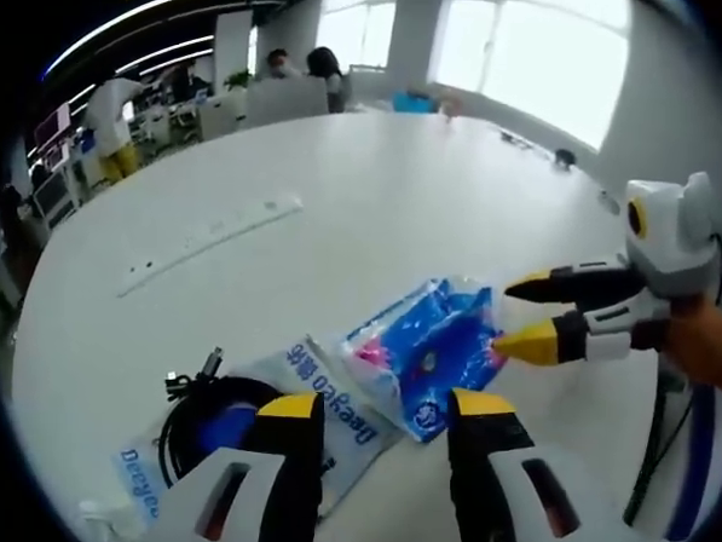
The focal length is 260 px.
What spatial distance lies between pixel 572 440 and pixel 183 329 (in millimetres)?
391

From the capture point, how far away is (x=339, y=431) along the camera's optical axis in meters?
0.151

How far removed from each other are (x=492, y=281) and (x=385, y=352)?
0.166 meters

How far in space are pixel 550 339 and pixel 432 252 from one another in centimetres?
19.6

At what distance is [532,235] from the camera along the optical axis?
36.4 cm

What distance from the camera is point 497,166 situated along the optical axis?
0.605 m

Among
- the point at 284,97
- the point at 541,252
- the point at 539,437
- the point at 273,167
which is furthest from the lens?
the point at 284,97

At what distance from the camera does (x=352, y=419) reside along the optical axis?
6.01 inches

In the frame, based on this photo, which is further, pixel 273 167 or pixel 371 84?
pixel 371 84

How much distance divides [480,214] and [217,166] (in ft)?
1.802

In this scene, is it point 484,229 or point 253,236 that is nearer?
point 253,236

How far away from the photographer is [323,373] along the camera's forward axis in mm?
172

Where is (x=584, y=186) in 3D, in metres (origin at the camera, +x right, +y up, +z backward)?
(0.920, 0.373, -0.724)

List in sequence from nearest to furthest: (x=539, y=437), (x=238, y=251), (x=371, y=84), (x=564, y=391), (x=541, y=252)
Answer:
(x=539, y=437), (x=564, y=391), (x=238, y=251), (x=541, y=252), (x=371, y=84)

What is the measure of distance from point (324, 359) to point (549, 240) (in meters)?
0.419

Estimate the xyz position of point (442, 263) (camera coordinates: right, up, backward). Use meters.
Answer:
(0.095, 0.010, -0.291)

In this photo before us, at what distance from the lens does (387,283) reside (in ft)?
0.864

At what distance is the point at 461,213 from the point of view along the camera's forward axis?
379 mm

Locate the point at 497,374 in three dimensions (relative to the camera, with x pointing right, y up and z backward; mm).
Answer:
(122, -92, -193)

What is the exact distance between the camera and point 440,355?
19.0 cm

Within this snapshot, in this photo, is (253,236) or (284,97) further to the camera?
(284,97)

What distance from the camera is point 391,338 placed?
0.692 feet

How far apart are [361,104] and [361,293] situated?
1.508 meters
